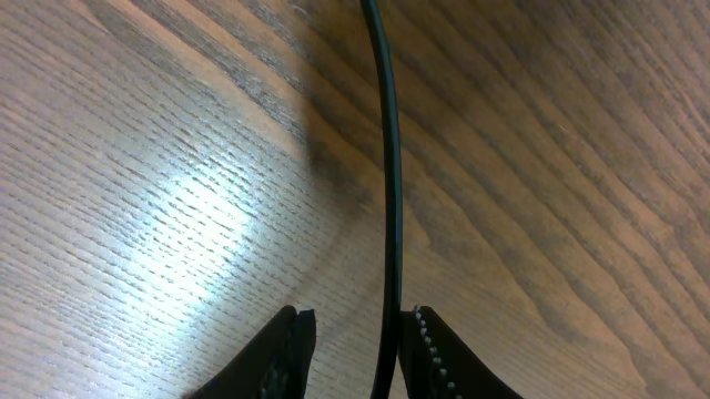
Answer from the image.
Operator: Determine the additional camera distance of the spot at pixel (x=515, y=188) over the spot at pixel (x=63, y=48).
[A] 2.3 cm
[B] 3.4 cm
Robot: B
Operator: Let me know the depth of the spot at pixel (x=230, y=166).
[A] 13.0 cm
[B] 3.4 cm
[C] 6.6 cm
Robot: A
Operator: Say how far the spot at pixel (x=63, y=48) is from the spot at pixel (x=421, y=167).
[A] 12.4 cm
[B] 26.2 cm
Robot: A
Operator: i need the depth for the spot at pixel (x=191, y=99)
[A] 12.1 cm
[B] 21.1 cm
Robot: A
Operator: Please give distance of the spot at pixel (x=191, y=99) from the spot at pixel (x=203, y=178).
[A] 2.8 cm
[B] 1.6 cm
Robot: A
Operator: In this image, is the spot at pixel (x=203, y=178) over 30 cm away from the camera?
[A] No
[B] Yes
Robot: A
